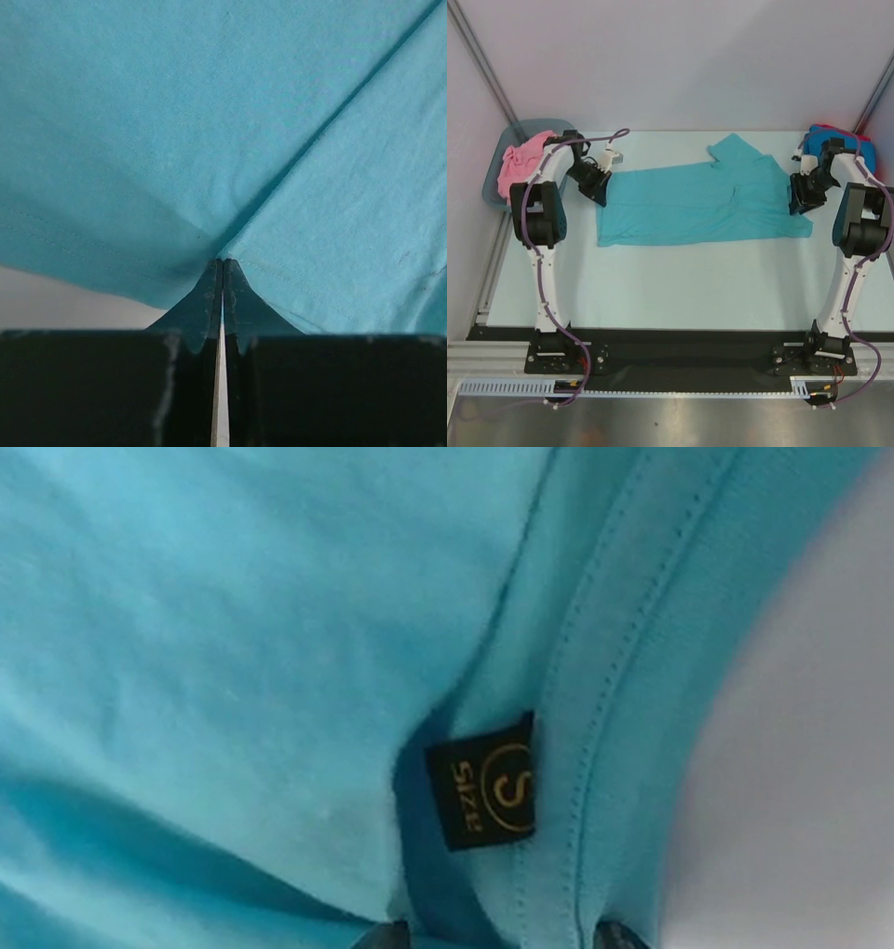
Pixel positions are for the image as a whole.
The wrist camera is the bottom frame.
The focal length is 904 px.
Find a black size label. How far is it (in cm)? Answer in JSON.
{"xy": [483, 784], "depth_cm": 13.3}
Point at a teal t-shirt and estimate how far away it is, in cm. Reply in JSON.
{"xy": [97, 630], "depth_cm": 12.1}
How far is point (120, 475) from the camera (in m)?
0.112
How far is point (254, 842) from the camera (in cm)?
13.4
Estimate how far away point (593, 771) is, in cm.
13.2
